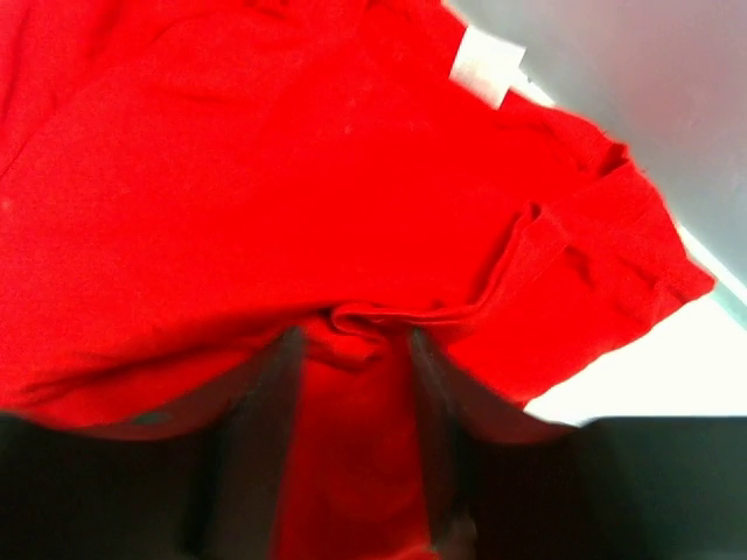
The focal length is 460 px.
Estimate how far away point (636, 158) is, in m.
0.227
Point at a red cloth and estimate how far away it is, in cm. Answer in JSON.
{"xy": [229, 172], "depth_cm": 16.5}
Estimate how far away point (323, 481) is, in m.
0.147
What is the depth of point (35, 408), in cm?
13.4
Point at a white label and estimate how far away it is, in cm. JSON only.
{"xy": [486, 63], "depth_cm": 19.1}
